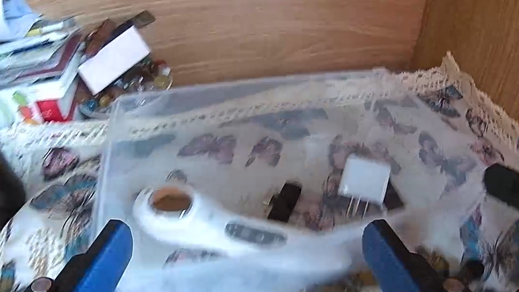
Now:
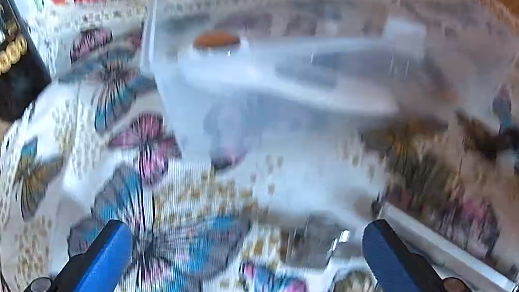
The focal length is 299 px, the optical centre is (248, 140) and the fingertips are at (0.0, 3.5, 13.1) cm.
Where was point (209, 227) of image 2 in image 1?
out of view
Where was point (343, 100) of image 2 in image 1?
[293, 261]
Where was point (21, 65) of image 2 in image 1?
out of view
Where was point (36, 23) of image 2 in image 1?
[7, 138]
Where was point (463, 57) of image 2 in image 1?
[431, 181]
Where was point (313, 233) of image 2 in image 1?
out of view
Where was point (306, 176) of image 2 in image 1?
out of view
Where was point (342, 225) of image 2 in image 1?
out of view
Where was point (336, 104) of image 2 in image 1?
[285, 265]
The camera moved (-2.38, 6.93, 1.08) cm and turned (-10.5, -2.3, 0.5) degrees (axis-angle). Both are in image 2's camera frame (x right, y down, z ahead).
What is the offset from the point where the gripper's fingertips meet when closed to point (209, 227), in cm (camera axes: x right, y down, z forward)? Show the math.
In image 1: out of view, so can't triangulate
Estimated depth ≈ 14.6 cm
Right of the camera ≈ -2.0 cm
Down from the camera ≈ 4.4 cm
Offset = (right, down, depth) − fingertips = (-2.0, 4.4, 14.6) − (0.0, 3.5, 13.1) = (-2.0, 0.9, 1.5) cm
Between the fingers? maybe
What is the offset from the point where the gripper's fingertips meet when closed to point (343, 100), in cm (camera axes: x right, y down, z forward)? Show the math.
In image 1: (293, 261)
Lens distortion: too large to triangulate
Estimated depth ≈ 15.8 cm
Right of the camera ≈ 5.3 cm
Down from the camera ≈ -2.2 cm
Offset = (right, down, depth) − fingertips = (5.3, -2.2, 15.8) − (0.0, 3.5, 13.1) = (5.3, -5.7, 2.7) cm
Between the fingers? no
